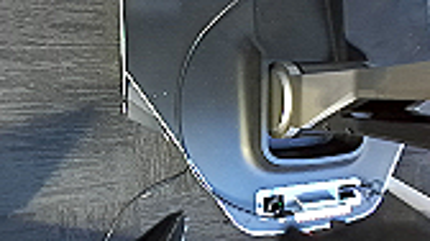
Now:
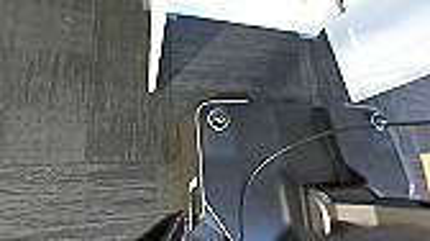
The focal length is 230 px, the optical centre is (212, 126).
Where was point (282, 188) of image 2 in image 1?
[241, 61]
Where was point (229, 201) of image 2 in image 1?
[162, 74]
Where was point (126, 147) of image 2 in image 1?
[63, 19]
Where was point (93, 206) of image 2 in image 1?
[32, 89]
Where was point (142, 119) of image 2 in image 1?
out of view
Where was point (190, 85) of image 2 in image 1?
out of view
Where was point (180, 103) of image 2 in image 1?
out of view
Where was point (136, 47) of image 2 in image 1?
out of view
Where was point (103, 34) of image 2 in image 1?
out of view
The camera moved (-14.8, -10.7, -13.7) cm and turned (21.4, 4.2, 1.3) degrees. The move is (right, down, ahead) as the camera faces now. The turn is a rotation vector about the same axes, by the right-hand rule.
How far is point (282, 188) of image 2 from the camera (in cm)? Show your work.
Match in image 1: (241, 61)
Lens distortion: small
With the camera's turn undone = (241, 61) rotated by (-21.4, -4.2, -1.3) degrees = (223, 148)
Disparity in x = 223 - 282 = -59 px
Pixels from centre = 223 - 212 = 11 px
Depth = (focal length * move right - pixels from centre * move ahead) / disparity = (230 * (-14.8) - 11 * (-13.7)) / (-59) = (-3404 - (-150.7)) / (-59) = -3253.3 / (-59) = 55.1 cm
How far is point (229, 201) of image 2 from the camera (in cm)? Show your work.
Match in image 1: (162, 74)
Lens distortion: small
With the camera's turn undone = (162, 74) rotated by (-21.4, -4.2, -1.3) degrees = (144, 162)
Disparity in x = 144 - 229 = -85 px
Pixels from centre = 144 - 212 = -68 px
Depth = (focal length * move right - pixels from centre * move ahead) / disparity = (230 * (-14.8) - (-68) * (-13.7)) / (-85) = (-3404 - 931.6) / (-85) = -4335.6 / (-85) = 51.0 cm
